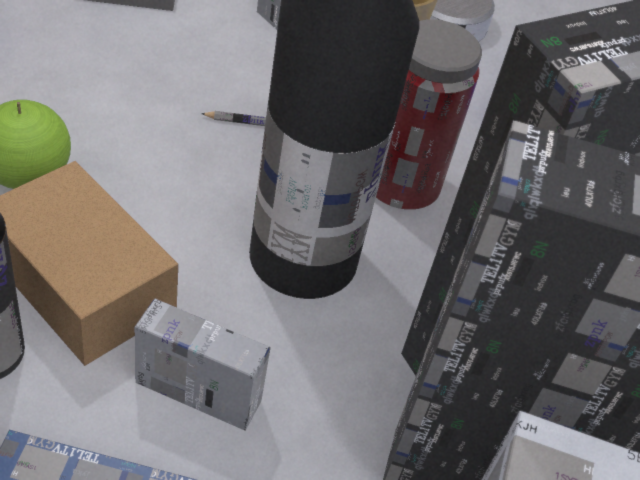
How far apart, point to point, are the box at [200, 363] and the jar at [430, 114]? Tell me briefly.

Somewhere around 26.4 cm.

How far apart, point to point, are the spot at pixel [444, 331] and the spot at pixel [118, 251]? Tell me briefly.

Somewhere around 27.3 cm.

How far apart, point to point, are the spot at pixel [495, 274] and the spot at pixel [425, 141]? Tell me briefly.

Somewhere around 30.9 cm.

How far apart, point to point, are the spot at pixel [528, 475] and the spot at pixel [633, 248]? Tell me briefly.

Somewhere around 11.5 cm.

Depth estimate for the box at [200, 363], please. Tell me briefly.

Its depth is about 61.8 cm.

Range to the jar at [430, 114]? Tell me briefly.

It's roughly 73.1 cm from the lens.

